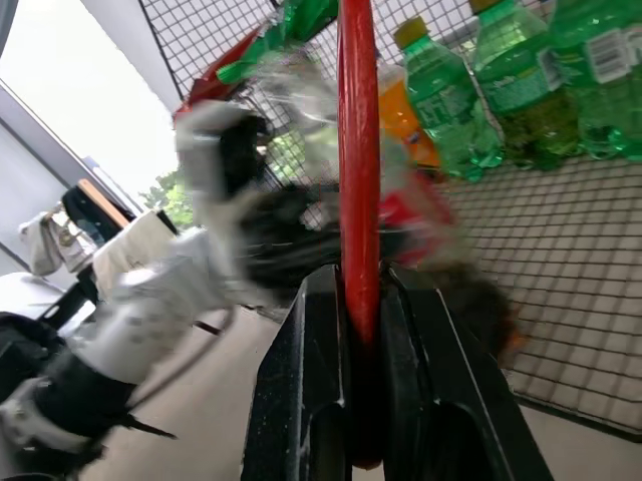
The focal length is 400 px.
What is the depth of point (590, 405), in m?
0.185
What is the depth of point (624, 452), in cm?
16.5
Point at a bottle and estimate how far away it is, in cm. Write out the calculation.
Position in the image: (444, 100)
Edge pixels: (406, 21), (482, 174)
Span in pixels = √((482 - 406)² + (174 - 21)²) = 171 px
Physical span ≈ 15.8 cm
Distance = focal length · physical span / span in pixels = 400 · 15.8 / 171 = 37.0 cm
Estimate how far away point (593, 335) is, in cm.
21.0
